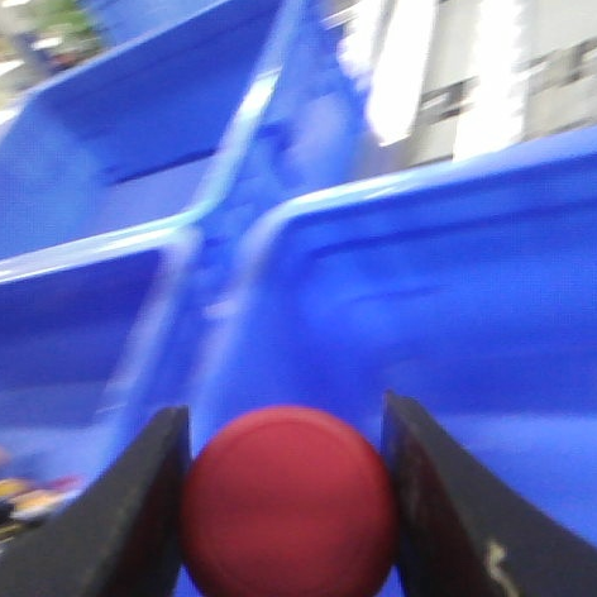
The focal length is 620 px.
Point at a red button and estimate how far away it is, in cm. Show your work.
Pixel: (291, 509)
Endpoints: (184, 501), (393, 501)
Size in the image = 393 - 184 = 209 px
Physical size ≈ 3.4 cm
Depth = focal length × physical size / size in the image = 620 × 3.4 / 209 = 10.1 cm
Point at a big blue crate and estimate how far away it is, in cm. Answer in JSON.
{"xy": [220, 116], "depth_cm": 74.7}
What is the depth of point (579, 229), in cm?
30.4
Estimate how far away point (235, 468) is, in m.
0.102
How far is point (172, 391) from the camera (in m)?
0.348
